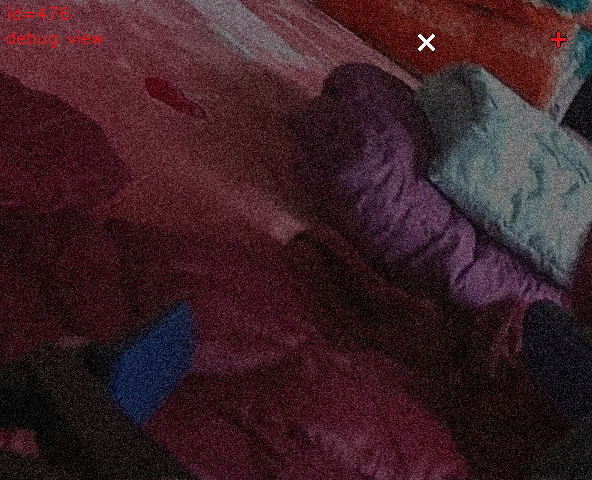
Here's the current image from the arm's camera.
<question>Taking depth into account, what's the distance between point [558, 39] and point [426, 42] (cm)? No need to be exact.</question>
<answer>28 cm</answer>
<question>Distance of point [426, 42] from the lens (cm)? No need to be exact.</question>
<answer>125 cm</answer>
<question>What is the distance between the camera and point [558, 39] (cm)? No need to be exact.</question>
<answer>117 cm</answer>
